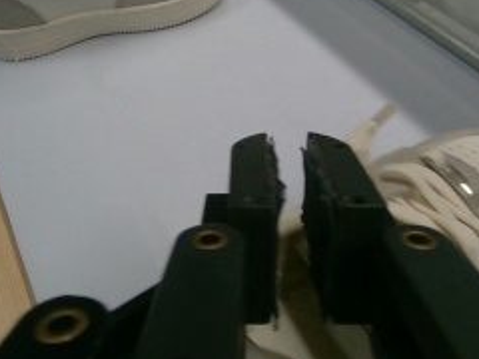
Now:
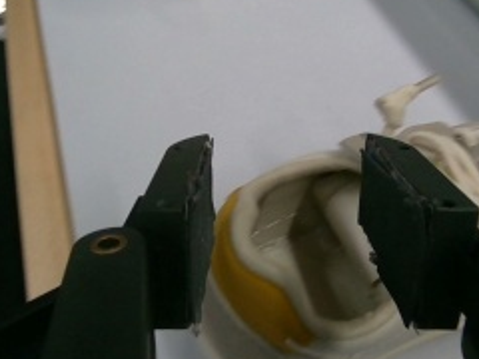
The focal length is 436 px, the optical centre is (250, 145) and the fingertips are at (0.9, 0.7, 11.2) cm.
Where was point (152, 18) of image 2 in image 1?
[92, 90]
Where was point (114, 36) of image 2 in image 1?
[56, 117]
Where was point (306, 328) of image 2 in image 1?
out of view
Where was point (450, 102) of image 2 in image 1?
[410, 123]
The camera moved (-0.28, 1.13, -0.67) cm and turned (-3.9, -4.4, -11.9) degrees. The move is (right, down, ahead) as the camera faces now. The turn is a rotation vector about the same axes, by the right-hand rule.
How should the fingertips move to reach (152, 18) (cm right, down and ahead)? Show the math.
Same point in image 1: (92, 90)
Lens distortion: small
Without the rotation = (92, 90) rotated by (3.9, 4.4, 11.9) degrees = (144, 34)
Shift in y = 34 - 18 = 16 px
Pixels from centre = 34 - 145 = -111 px
Depth = (focal length * move down - pixels from centre * move ahead) / shift = (436 * 1.13 - (-111) * (-0.67)) / 16 = (492.68 - 74.37) / 16 = 418.31 / 16 = 26.1 cm
Right of the camera = (x - centre x) * depth / focal length = (152 - 250) * 26.1 / 436 = -5.9 cm
Down from the camera = (y - centre y) * depth / focal length = (18 - 145) * 26.1 / 436 = -7.6 cm
Offset = (right, down, depth) - fingertips = (-5.9, -7.6, 26.1) - (0.9, 0.7, 11.2) = (-6.8, -8.3, 14.9) cm
Between the fingers? no
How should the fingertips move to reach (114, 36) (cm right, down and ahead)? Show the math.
Same point in image 1: (56, 117)
Lens distortion: small
Without the rotation = (56, 117) rotated by (3.9, 4.4, 11.9) degrees = (106, 53)
Shift in y = 53 - 36 = 17 px
Pixels from centre = 53 - 145 = -92 px
Depth = (focal length * move down - pixels from centre * move ahead) / shift = (436 * 1.13 - (-92) * (-0.67)) / 17 = (492.68 - 61.64) / 17 = 431.04 / 17 = 25.4 cm
Right of the camera = (x - centre x) * depth / focal length = (114 - 250) * 25.4 / 436 = -7.9 cm
Down from the camera = (y - centre y) * depth / focal length = (36 - 145) * 25.4 / 436 = -6.3 cm
Offset = (right, down, depth) - fingertips = (-7.9, -6.3, 25.4) - (0.9, 0.7, 11.2) = (-8.8, -7.0, 14.2) cm
Between the fingers? no
